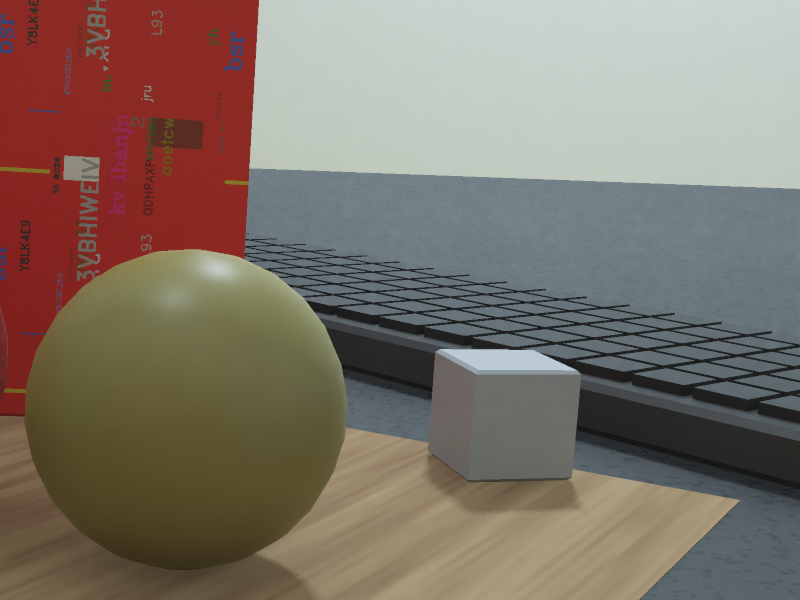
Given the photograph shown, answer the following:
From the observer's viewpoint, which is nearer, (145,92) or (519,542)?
(519,542)

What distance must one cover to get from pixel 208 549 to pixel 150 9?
0.159m

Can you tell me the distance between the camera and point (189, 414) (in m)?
0.237

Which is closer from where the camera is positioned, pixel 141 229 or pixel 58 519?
pixel 58 519

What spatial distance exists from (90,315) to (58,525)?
5.7 centimetres

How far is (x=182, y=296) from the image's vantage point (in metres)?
0.245

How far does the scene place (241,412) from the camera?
23.9 centimetres

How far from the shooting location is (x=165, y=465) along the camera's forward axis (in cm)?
23.7

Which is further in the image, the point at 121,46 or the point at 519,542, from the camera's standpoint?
the point at 121,46

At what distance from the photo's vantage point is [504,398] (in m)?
0.336

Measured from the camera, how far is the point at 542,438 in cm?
34.0

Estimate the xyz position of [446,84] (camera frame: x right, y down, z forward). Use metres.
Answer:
(0.105, -0.485, 3.333)

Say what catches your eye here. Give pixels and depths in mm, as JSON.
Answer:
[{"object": "block", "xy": [504, 415], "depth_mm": 336}]

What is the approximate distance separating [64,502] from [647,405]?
17.8 centimetres

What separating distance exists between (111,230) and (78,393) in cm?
12.9

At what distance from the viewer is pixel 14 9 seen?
1.155 feet

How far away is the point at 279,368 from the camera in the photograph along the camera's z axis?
244 mm

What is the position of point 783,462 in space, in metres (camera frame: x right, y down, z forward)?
(0.092, 0.039, 0.354)
